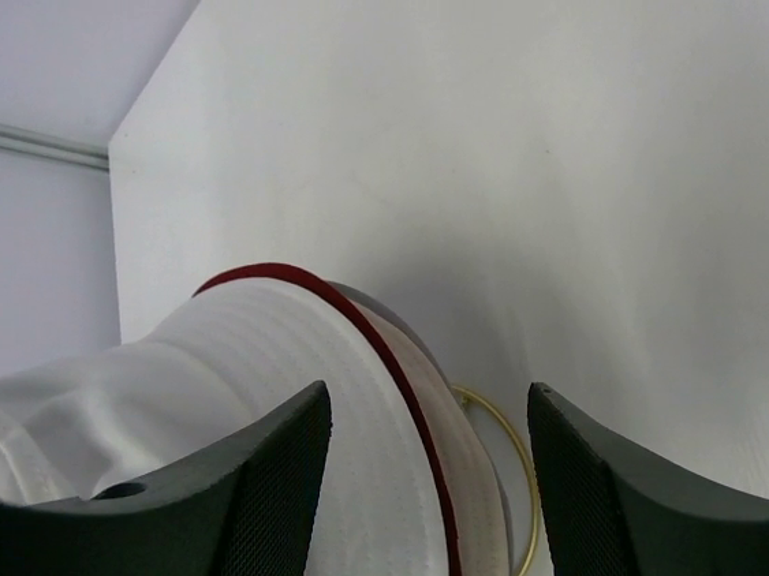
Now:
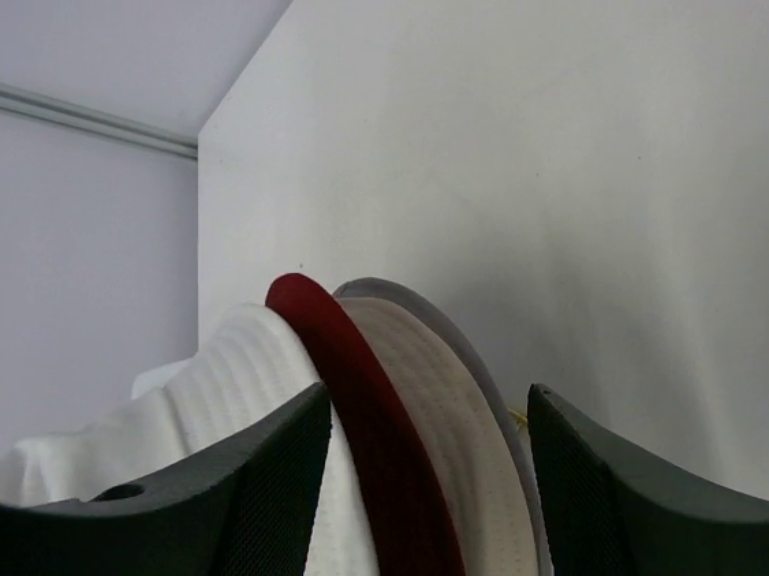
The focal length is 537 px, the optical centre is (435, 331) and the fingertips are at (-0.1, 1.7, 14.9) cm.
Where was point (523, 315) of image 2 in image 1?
[453, 307]
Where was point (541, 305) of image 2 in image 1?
[471, 295]
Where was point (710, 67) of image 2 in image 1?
[608, 64]
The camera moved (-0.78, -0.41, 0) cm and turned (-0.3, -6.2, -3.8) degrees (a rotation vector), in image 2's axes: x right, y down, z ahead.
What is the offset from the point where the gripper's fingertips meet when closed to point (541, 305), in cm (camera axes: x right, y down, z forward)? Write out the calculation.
In image 1: (471, 295)
Lens distortion: small
Corrected for the turn = (471, 295) rotated by (0.3, 6.2, 3.8) degrees = (532, 296)
Disparity in x = 532 - 541 = -9 px, too small to triangulate
Depth by eye ≈ 33.8 cm
Right of the camera = (x - centre x) × depth / focal length = (541 - 435) × 33.8 / 537 = 6.7 cm
Down from the camera = (y - centre y) × depth / focal length = (305 - 331) × 33.8 / 537 = -1.6 cm
From the fingertips = (right, down, depth) - fingertips = (6.7, -1.6, 33.8) - (-0.1, 1.7, 14.9) = (6.8, -3.3, 18.9) cm
Would closing now pinch that exact spot? no
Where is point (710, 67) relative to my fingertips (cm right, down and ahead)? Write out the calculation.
In image 1: (608, 64)
Lens distortion: too large to triangulate
Depth by eye ≈ 26.7 cm
Right of the camera ≈ 13.9 cm
Down from the camera ≈ -13.3 cm
From the fingertips = (right, down, depth) - fingertips = (13.9, -13.3, 26.7) - (-0.1, 1.7, 14.9) = (14.0, -15.0, 11.8) cm
Would closing now pinch that exact spot? no
